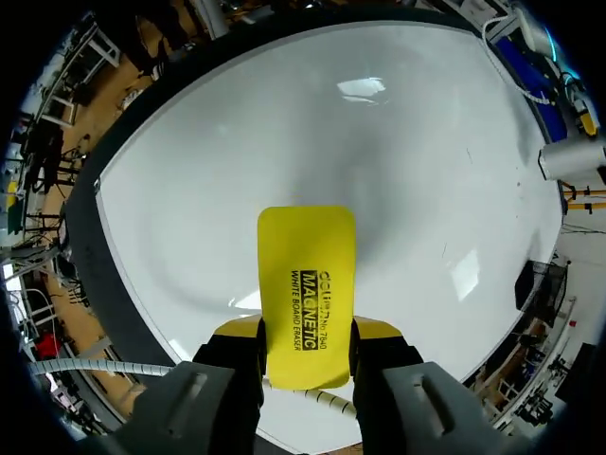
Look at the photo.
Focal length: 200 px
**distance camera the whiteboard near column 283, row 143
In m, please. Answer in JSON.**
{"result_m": 0.166}

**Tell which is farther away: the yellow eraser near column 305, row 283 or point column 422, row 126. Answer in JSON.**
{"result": "point column 422, row 126"}

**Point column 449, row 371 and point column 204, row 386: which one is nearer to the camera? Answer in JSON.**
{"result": "point column 204, row 386"}

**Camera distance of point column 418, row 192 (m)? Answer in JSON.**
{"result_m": 0.171}

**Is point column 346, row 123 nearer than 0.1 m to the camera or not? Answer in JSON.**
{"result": false}

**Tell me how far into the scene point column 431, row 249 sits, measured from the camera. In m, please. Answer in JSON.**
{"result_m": 0.174}

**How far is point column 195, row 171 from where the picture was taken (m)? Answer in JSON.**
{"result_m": 0.165}

